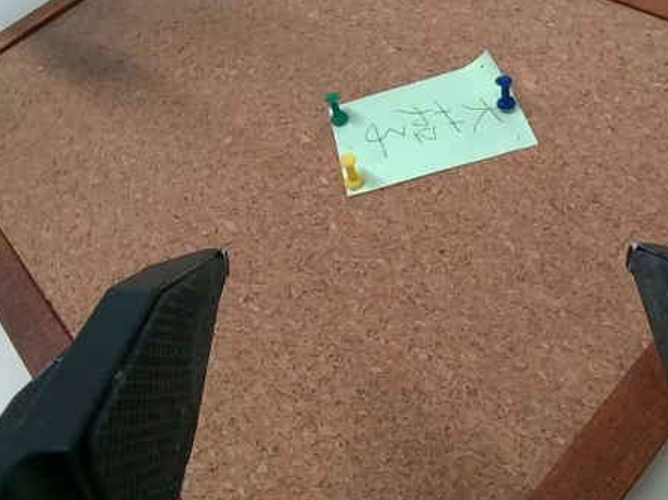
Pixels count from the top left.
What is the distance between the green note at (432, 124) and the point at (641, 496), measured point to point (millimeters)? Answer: 148
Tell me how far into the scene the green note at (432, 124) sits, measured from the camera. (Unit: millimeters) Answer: 237
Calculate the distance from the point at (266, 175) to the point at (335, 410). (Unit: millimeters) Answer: 103
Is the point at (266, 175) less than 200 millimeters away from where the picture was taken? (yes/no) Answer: no
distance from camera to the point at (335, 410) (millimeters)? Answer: 188
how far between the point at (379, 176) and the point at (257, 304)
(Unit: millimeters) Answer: 67
